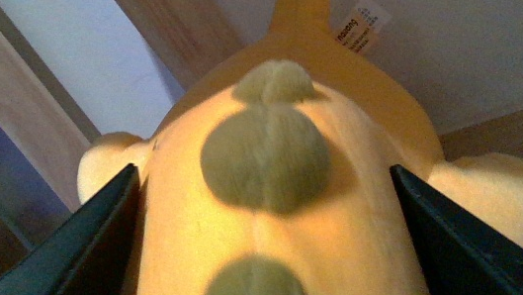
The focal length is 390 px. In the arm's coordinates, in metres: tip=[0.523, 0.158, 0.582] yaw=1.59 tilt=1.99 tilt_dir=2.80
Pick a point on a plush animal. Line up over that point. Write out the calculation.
Plush animal: at (277, 187)
Where the gripper would land: (257, 179)
Offset right in the picture ~ 0.003 m
Offset up in the picture ~ -0.030 m
Picture right, in the arm's axes = (cos(yaw), sin(yaw)) = (cos(1.59), sin(1.59)) = (-0.019, 1.000)
Picture up, in the arm's axes = (-sin(yaw), cos(yaw)) = (-1.000, -0.019)
Move = offset right * picture right + offset up * picture up = 0.003 * (-0.019, 1.000) + (-0.030) * (-1.000, -0.019) = (0.030, 0.004) m
New position = tip + move = (0.523, 0.158) + (0.030, 0.004) = (0.553, 0.162) m
Distance to move = sqrt(0.030**2 + 0.004**2) = 0.030 m
Already lined up (within 0.02 m)? 0.030 >= 0.02, so no
